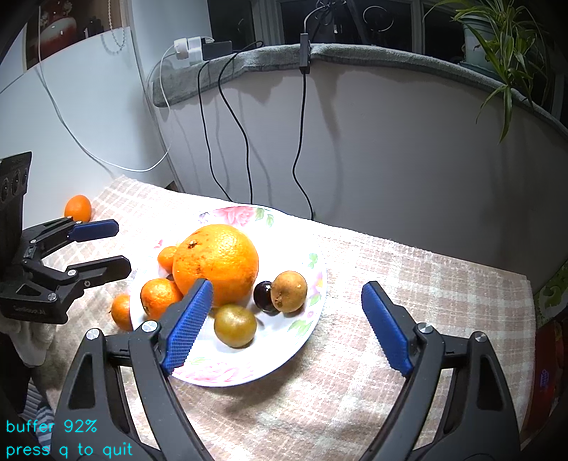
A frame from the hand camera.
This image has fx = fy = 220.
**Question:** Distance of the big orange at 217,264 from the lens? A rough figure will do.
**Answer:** Looks like 145 mm.

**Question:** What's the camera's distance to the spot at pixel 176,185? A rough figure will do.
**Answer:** It's 629 mm away.

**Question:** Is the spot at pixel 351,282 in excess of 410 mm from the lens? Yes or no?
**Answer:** no

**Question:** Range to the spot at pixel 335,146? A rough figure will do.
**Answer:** About 353 mm.

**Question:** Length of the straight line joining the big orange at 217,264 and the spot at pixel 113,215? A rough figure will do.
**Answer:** I'd say 318 mm.

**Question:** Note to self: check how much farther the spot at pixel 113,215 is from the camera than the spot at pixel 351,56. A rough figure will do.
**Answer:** About 78 mm further away.

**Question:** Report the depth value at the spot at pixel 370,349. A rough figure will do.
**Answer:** The depth is 143 mm.

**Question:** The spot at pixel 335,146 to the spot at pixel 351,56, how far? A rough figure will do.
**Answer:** About 159 mm.

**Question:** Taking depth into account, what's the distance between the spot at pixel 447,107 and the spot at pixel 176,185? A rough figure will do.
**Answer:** I get 714 mm.

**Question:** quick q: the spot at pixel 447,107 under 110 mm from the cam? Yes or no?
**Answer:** no

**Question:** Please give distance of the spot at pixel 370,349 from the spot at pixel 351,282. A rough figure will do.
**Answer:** Approximately 66 mm.

